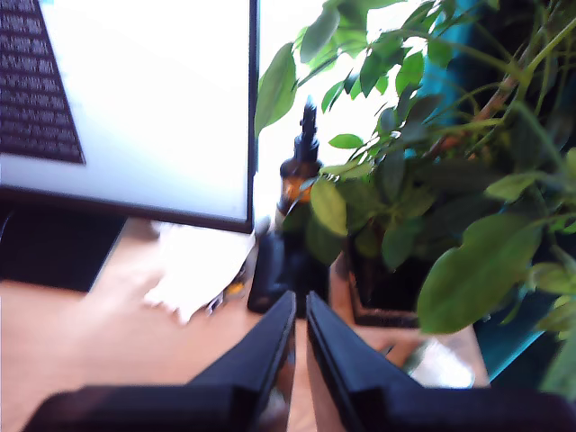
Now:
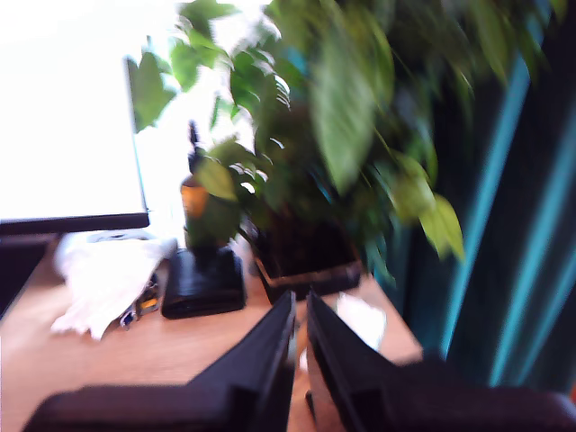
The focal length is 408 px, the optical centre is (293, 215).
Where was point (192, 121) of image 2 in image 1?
[310, 106]
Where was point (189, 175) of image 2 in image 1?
[291, 157]
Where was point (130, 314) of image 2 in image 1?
[217, 301]
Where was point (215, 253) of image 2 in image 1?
[306, 244]
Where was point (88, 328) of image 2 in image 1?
[177, 308]
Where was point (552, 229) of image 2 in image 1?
out of view
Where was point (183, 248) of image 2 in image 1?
[274, 228]
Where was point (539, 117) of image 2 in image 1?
out of view
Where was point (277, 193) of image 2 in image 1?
[398, 246]
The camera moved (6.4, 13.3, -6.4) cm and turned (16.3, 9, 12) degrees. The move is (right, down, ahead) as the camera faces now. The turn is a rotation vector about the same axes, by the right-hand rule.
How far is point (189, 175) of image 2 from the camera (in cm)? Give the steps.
In image 1: (291, 157)
Lens distortion: small
Corrected for the turn = (291, 157) rotated by (-16.3, -9, -12) degrees = (226, 282)
Disparity in y = 282 - 175 = 107 px
Pixels from centre = 282 - 215 = 67 px
Depth = (focal length × move down - pixels from centre × move ahead) / disparity = (408 × 13.3 - 67 × (-6.4)) / 107 = (5426.4 - (-428.8)) / 107 = 5855.2 / 107 = 54.7 cm
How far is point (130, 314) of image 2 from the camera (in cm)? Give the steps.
In image 1: (217, 301)
Lens distortion: small
Corrected for the turn = (217, 301) rotated by (-16.3, -9, -12) degrees = (171, 465)
Disparity in y = 465 - 314 = 151 px
Pixels from centre = 465 - 215 = 250 px
Depth = (focal length × move down - pixels from centre × move ahead) / disparity = (408 × 13.3 - 250 × (-6.4)) / 151 = (5426.4 - (-1600)) / 151 = 7026.4 / 151 = 46.5 cm
